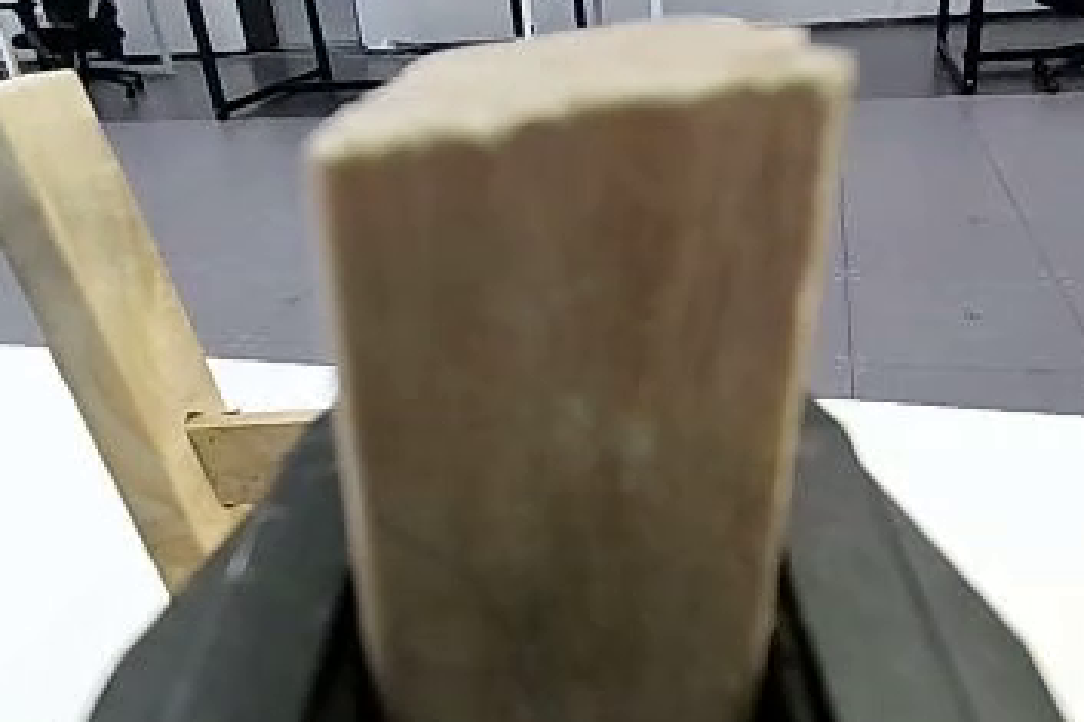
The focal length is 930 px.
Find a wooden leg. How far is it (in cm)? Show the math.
Location: (609, 569)
Endpoints: (345, 480), (787, 480)
Size in pixels = 787 - 345 = 442 px
Real size ≈ 2.7 cm
Depth = focal length * real size / size in pixels = 930 * 2.7 / 442 = 5.7 cm
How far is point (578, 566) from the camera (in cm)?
5.8
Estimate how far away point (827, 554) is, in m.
0.065
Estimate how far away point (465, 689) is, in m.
0.061
